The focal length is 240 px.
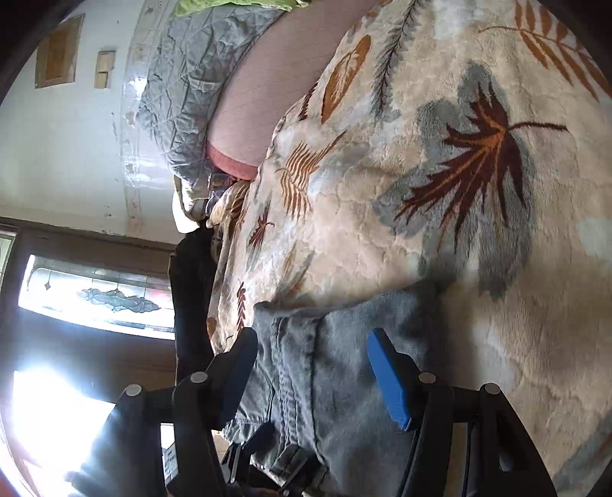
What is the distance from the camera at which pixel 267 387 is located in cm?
27.4

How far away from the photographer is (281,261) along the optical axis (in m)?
0.325

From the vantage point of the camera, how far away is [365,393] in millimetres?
128

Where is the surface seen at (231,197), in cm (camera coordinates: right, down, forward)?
(-24.0, -21.9, 67.1)

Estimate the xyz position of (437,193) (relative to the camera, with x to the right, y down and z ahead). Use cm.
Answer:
(8.2, -4.9, 13.0)

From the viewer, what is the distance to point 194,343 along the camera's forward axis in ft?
2.151

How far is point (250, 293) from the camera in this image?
426mm

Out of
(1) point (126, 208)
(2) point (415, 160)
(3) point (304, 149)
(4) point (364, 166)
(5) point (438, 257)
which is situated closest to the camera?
(5) point (438, 257)

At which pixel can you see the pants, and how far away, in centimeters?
(325, 344), 17.3 centimeters

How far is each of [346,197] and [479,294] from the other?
0.133 metres

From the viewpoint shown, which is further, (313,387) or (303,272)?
(303,272)

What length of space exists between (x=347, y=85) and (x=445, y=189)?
228 mm

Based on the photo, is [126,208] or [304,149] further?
[126,208]

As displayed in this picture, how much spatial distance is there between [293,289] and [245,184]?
49.9cm

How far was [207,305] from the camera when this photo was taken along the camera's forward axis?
711mm

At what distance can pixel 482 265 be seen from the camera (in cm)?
9.9

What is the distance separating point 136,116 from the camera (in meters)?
0.527

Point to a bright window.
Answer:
(95, 294)

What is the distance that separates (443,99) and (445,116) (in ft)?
0.055
